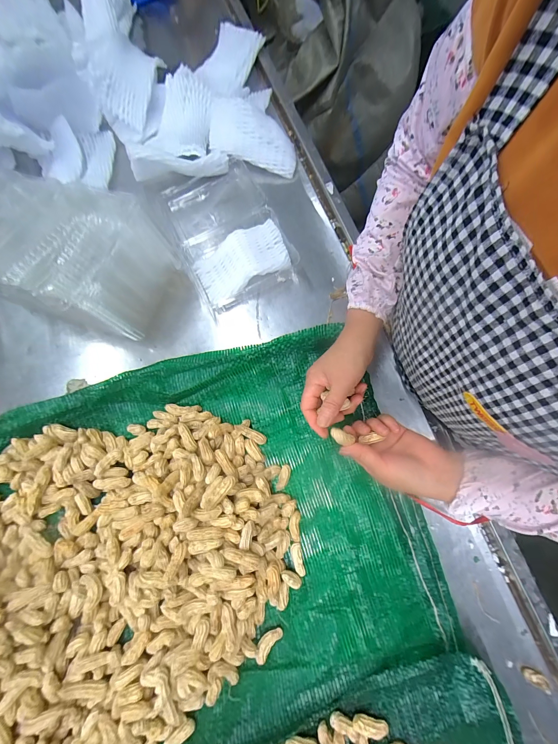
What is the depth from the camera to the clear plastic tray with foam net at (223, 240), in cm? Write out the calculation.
Edges: (195, 179), (254, 297)
True size across the line of sight ≈ 22.4 cm
Size in the image = √((254 − 195)² + (297 − 179)²) = 132 px
Focal length ≈ 280 px
Depth = focal length × true size ÷ size in the image = 280 × 22.4 ÷ 132 = 47.5 cm
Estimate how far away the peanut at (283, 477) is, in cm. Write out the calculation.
Edges: (287, 464), (279, 491)
True size across the line of sight ≈ 4.0 cm
Size in the image = √((287 − 279)² + (491 − 464)²) = 28 px
Depth = focal length × true size ÷ size in the image = 280 × 4.0 ÷ 28 = 40.0 cm
